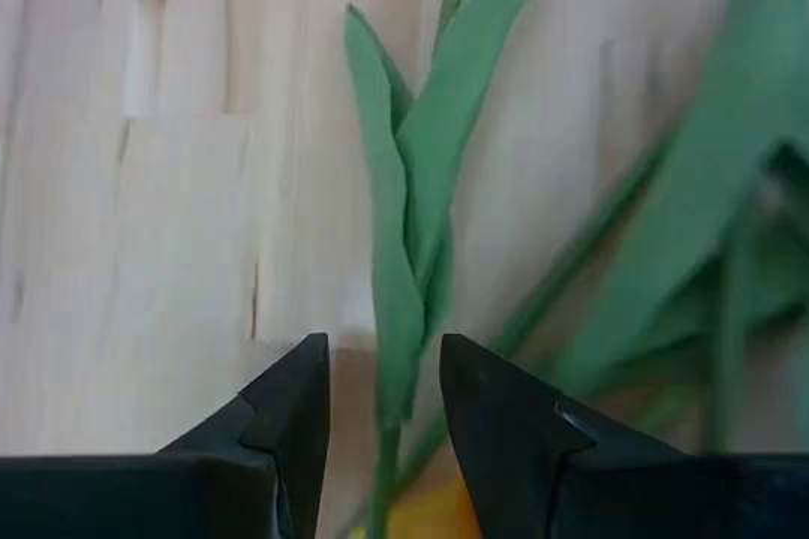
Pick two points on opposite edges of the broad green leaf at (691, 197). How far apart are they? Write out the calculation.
Physical size ≈ 1.7 cm
Opposite edges: (654, 180), (733, 218)
Apparent size = √((733 − 654)² + (218 − 180)²) = 88 px
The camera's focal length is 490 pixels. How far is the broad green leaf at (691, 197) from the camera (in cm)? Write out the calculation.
Depth = focal length × physical size / apparent size = 490 × 1.7 / 88 = 9.5 cm
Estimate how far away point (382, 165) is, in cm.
11.8
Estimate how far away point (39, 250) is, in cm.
14.5
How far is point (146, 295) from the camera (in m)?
0.135
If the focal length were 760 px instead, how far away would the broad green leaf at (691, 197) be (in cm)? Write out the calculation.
Depth = focal length × physical size / apparent size = 760 × 1.7 / 88 = 14.7 cm
